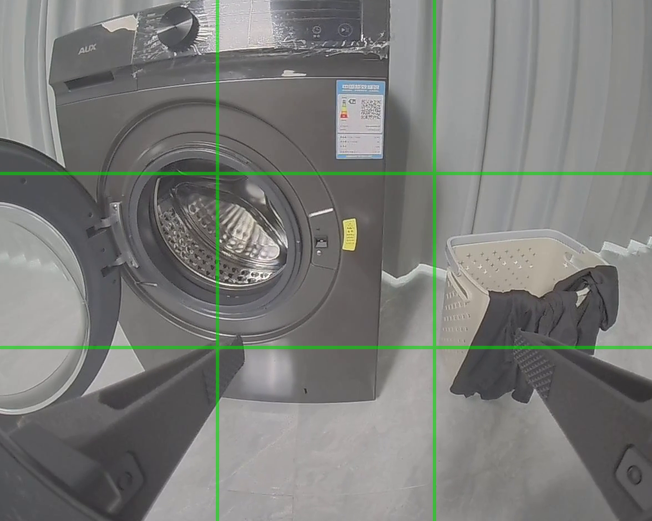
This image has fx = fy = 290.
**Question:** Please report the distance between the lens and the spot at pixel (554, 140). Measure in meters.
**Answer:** 0.812m

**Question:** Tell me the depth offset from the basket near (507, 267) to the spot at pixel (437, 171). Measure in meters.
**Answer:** 0.234m

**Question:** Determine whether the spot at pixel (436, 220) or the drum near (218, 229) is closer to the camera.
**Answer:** The drum near (218, 229)

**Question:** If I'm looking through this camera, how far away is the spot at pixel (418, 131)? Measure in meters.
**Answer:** 0.842m

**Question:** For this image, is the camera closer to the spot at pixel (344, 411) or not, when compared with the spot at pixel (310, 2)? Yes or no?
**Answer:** No

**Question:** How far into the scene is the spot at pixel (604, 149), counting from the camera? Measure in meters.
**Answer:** 0.842m

